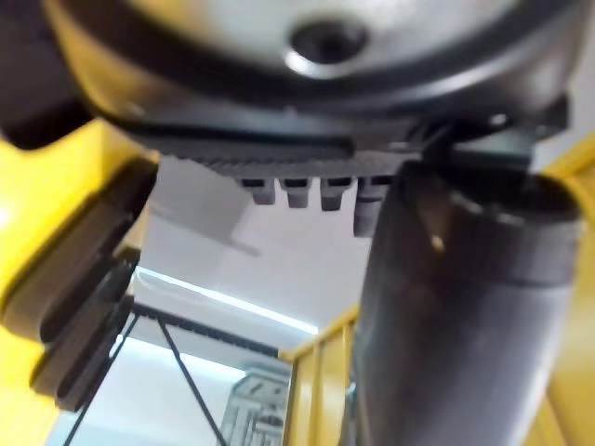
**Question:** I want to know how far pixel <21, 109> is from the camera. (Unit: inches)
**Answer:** 6.3 in

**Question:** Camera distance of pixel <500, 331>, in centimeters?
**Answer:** 4.5 cm

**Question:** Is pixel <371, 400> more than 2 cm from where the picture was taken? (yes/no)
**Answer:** Yes

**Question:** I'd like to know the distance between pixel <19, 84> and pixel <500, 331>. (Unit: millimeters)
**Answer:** 247 mm

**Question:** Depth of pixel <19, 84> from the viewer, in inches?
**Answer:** 6.0 in

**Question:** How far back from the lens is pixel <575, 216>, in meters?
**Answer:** 0.042 m

